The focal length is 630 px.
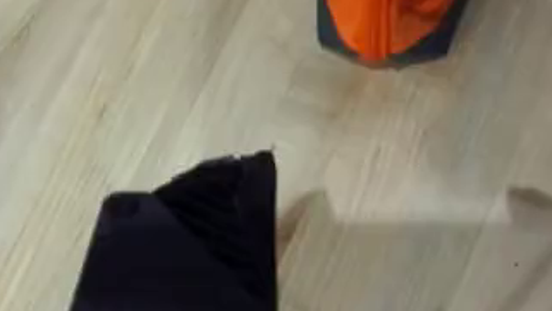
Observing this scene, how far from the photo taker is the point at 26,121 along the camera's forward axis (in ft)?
1.35

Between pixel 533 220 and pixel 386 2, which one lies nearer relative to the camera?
pixel 386 2

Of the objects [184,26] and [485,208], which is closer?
[485,208]

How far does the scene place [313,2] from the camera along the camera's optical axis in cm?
38.4

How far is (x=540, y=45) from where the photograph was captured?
348mm

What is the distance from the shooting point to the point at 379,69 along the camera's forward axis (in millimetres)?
366

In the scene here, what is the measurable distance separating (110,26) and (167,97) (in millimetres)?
67

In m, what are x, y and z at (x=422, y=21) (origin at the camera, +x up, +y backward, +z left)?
(0.069, -0.319, -0.075)

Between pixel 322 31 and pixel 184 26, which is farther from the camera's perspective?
pixel 184 26

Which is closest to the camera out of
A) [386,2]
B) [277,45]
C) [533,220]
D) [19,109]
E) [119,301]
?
[119,301]

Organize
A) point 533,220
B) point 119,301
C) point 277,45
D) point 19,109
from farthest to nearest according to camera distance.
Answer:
point 19,109
point 277,45
point 533,220
point 119,301

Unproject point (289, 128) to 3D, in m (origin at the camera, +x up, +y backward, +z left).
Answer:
(0.016, -0.371, -0.008)

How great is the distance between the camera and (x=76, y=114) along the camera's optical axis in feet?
1.32

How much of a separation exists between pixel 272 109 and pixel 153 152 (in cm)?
7.8

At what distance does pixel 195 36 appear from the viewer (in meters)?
0.40

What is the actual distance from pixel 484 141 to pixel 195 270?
0.25 m

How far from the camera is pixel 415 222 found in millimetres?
344

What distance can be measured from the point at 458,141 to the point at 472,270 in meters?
0.07

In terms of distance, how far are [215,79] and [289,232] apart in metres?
0.10

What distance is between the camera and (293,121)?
37.1cm

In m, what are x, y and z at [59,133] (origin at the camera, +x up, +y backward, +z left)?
(0.015, -0.404, 0.140)

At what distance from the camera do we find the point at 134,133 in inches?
15.44

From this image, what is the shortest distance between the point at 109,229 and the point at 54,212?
10.31 inches
